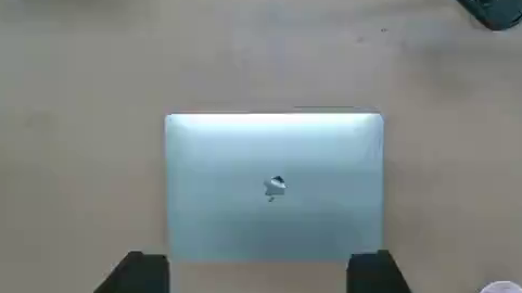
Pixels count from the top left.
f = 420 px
Query: In this image, is the silver laptop at (x=285, y=186) narrower than 10cm? Return a boolean.
Result: false
Query: Where along the depth axis is the silver laptop at (x=285, y=186), counting from the camera? (Unit: cm)
Result: roughly 59.2cm
Query: The silver laptop at (x=285, y=186), length end to end? (Unit: cm)
Result: roughly 30.4cm
